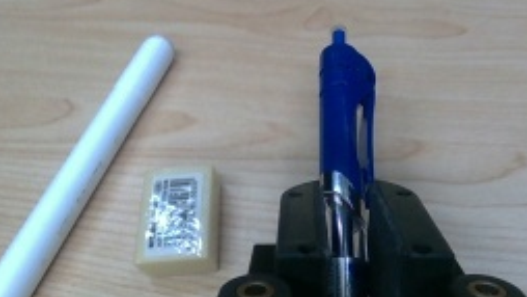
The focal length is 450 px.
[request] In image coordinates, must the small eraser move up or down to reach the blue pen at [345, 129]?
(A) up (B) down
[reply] (A)
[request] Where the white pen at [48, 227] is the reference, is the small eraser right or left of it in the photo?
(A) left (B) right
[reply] (B)
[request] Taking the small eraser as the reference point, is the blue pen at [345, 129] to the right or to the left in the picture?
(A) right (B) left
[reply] (A)
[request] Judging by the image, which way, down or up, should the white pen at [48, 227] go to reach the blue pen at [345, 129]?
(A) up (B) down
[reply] (A)
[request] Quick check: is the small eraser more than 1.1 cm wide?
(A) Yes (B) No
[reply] (A)
